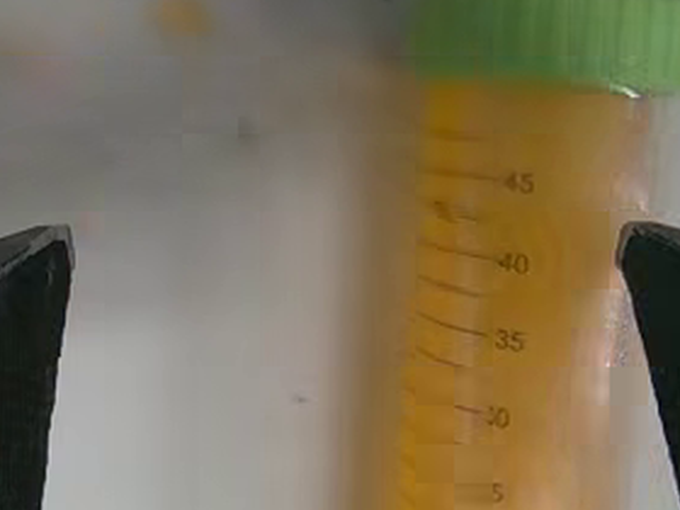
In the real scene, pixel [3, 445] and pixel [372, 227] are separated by 6.7 cm, point to point.
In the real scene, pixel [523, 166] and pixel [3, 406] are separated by 6.9 cm, point to point.
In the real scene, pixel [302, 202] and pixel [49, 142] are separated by 3.5 cm, point to point.
